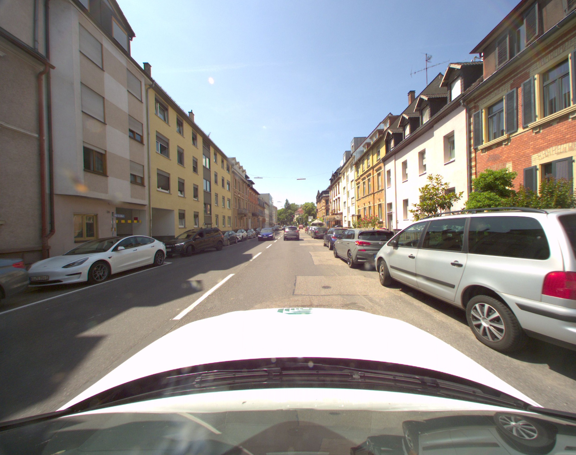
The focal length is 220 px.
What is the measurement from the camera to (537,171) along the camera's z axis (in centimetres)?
796

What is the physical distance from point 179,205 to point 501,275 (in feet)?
67.6

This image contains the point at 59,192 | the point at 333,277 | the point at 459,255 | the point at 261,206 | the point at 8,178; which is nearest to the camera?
the point at 459,255

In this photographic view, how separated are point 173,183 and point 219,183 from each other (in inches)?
448

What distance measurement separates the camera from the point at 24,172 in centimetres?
800

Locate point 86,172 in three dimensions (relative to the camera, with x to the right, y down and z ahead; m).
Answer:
(-9.50, -2.47, 9.95)

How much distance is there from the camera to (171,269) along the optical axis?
8.56m

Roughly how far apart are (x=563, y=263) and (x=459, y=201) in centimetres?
1166

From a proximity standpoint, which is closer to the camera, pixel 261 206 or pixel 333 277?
pixel 333 277

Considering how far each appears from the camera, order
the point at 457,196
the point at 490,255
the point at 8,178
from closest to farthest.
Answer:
1. the point at 490,255
2. the point at 8,178
3. the point at 457,196

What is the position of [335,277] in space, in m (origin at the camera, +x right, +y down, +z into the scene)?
(1.32, 1.54, 6.51)

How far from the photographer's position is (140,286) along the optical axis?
605cm

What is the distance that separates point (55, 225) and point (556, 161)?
19.0 metres

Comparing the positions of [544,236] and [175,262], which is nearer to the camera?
[544,236]

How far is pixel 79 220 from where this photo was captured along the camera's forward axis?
10264 mm

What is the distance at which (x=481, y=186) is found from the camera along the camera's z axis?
8.56 m

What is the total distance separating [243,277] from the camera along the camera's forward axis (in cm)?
656

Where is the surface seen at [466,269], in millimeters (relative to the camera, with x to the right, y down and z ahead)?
(2398, 582, 2960)

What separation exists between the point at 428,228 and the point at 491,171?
706 centimetres

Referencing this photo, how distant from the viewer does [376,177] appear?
78.6 feet

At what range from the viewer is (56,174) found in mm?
9009

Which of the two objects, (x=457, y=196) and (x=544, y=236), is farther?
(x=457, y=196)

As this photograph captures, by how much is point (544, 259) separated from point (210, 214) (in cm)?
2723
